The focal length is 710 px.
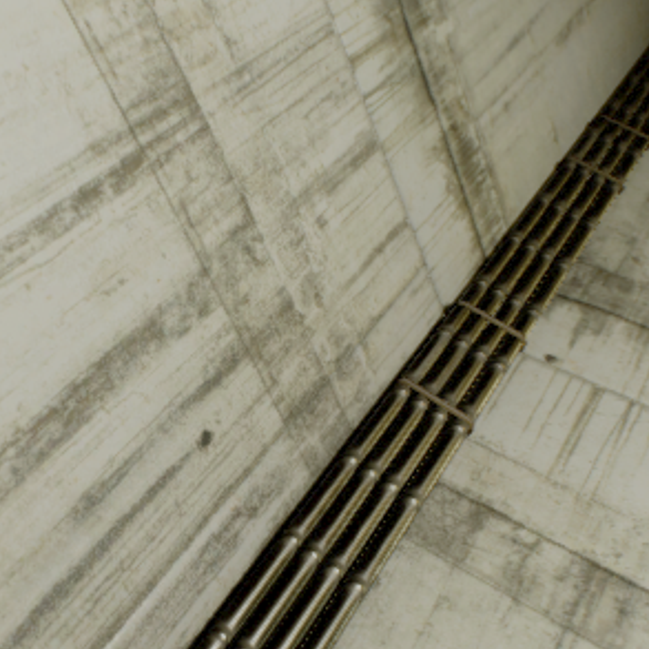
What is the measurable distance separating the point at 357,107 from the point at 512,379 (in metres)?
1.23

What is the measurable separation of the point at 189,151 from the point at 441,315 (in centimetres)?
148

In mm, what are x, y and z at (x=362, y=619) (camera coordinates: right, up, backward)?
(113, -926, -2164)

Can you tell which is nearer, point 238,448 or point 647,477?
point 238,448

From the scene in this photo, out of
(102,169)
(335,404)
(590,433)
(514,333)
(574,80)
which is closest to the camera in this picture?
(102,169)

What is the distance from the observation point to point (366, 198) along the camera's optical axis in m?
2.87

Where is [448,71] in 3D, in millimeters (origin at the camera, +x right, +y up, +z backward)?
(500, 1070, -3426)

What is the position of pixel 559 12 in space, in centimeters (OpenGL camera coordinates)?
(121, 165, -442)

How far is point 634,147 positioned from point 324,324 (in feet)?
8.76

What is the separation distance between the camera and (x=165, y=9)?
215 cm

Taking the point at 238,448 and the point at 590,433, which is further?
the point at 590,433

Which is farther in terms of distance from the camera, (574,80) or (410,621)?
(574,80)

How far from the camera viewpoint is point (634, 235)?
3.92 metres

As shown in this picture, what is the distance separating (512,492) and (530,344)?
2.66 ft

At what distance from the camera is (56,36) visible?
1848 millimetres

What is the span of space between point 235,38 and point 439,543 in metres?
1.77

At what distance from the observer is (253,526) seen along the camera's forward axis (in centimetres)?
223

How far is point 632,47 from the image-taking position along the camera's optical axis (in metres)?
5.34

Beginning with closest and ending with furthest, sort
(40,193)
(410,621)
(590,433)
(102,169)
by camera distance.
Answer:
(40,193) → (102,169) → (410,621) → (590,433)

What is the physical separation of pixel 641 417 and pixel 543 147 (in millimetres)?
1747

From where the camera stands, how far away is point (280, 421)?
2.37 meters

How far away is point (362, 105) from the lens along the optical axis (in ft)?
9.49

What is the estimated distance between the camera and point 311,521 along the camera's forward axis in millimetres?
2290
